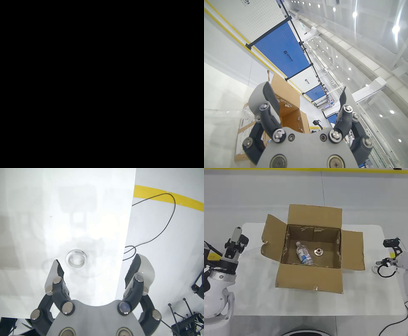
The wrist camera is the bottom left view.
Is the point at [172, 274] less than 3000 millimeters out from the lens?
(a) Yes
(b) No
a
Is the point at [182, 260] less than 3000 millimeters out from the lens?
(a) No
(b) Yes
b
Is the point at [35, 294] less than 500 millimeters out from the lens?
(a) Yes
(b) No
a
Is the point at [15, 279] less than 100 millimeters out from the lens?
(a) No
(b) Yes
a
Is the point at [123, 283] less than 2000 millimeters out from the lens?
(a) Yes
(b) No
a
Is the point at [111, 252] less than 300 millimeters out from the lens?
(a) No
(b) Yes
b
